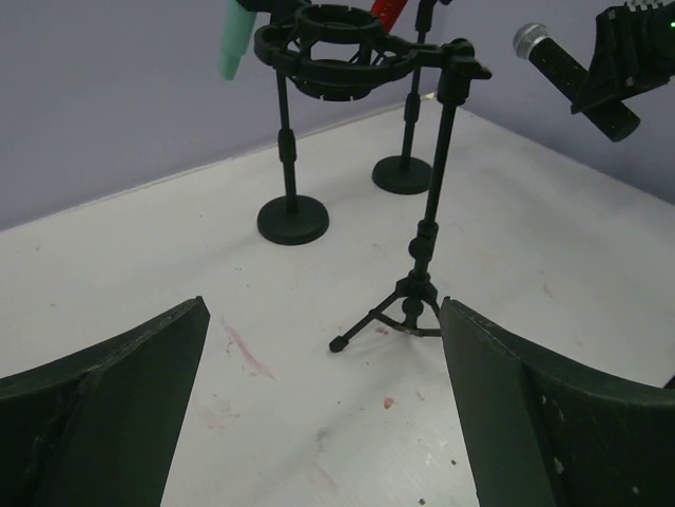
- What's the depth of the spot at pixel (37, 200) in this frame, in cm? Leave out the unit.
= 63.7
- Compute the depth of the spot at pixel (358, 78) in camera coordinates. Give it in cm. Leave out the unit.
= 23.1
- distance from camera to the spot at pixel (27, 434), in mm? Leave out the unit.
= 66
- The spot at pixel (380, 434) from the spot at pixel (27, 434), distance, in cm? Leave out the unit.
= 37.2
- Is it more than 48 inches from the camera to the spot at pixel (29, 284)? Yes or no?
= no
